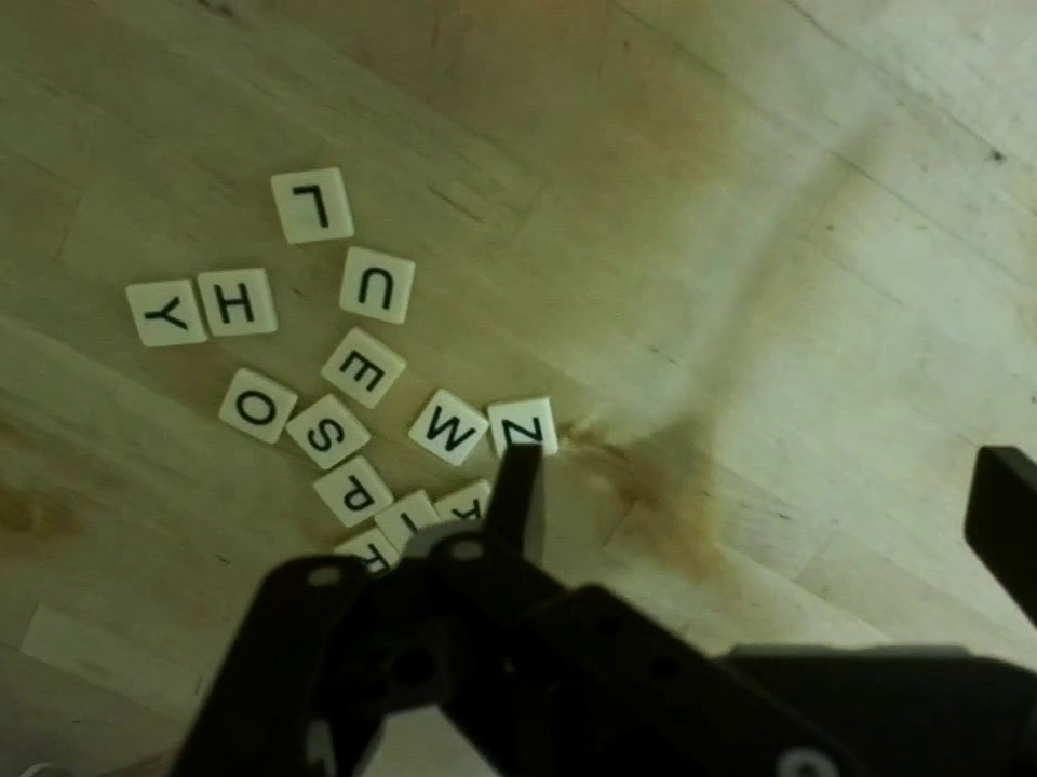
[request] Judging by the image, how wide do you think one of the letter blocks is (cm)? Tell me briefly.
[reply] I'd estimate 1.9 cm.
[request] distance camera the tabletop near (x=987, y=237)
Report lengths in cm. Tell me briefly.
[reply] Estimated at 22.2 cm.
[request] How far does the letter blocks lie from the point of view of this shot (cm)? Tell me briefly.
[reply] I'd estimate 22.4 cm.
